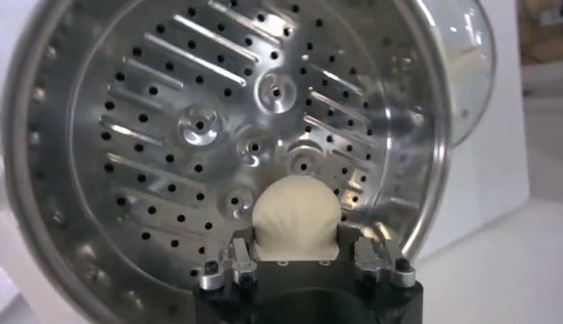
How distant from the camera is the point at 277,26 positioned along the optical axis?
249mm

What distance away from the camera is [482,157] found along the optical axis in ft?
1.826

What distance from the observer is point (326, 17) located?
25.8 cm

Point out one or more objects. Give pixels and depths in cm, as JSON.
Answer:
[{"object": "perforated tray", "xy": [176, 132], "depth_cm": 23.7}]

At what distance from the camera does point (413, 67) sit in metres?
0.241

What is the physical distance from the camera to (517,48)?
21.46 inches

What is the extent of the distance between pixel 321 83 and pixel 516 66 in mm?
509

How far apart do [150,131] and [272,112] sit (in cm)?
10.2

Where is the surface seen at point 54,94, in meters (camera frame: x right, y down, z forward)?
(-0.151, -0.048, 0.189)

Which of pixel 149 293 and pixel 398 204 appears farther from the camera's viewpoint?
pixel 398 204

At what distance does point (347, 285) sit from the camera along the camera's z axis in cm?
14.6

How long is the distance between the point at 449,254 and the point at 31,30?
642mm

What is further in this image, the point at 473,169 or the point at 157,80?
the point at 473,169

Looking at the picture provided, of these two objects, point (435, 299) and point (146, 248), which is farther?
point (435, 299)

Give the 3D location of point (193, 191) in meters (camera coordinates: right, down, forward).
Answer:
(-0.077, 0.021, 0.250)

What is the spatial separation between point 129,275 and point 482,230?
64.0 cm

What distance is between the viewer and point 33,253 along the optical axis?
0.160 metres

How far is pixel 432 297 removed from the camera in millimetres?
473
